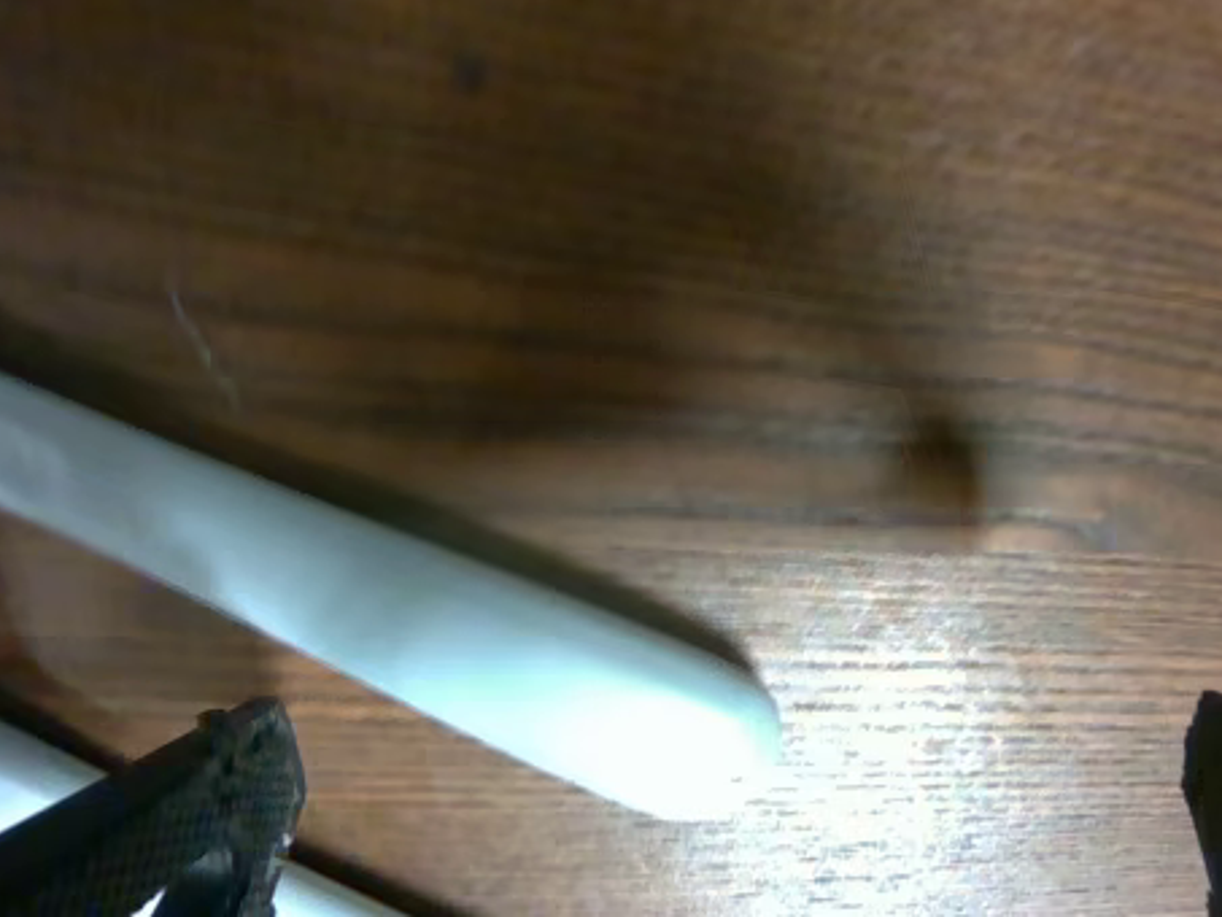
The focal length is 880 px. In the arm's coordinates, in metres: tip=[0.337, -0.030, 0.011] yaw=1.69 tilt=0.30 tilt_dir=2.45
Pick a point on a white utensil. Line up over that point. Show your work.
White utensil: pixel (600, 699)
Where the gripper would land: (688, 668)
Gap right in the image: about -0.011 m
Gap up in the image: about -0.003 m
Image right, in the arm's axes = (cos(yaw), sin(yaw)) = (cos(1.69), sin(1.69)) = (-0.119, 0.993)
Image up, in the arm's axes = (-sin(yaw), cos(yaw)) = (-0.993, -0.119)
Move = gap right * image right + gap up * image up = -0.011 * (-0.119, 0.993) + (-0.003) * (-0.993, -0.119) = (0.004, -0.011) m
Goal = tip + move = (0.337, -0.030) + (0.004, -0.011) = (0.341, -0.041) m
Length of the move = sqrt(0.004^2 + (-0.011)^2) = 0.012 m
Already lined up (within 0.02 m)? 0.012 < 0.02, so yes
